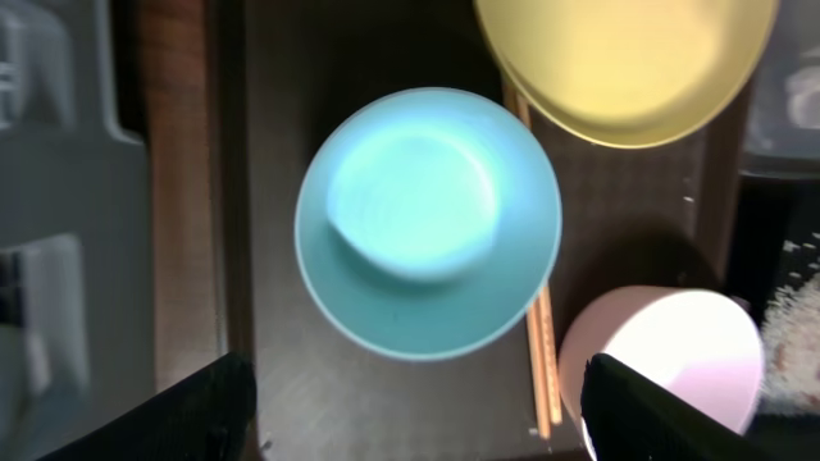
Alignment to the yellow plate at (631, 68), two components please: lateral and vertical. Reply in plain English. 12.5 centimeters right and 5.2 centimeters up to line up with the yellow plate at (631, 68).
how far from the light blue bowl at (428, 209) are the gripper tips right now
Reply in plain English. About 13.6 centimeters from the light blue bowl at (428, 209).
What's the forward offset of the yellow plate at (631, 68) from the fingertips along the tool axis? Reply in plain English. About 18.3 centimeters, forward only.
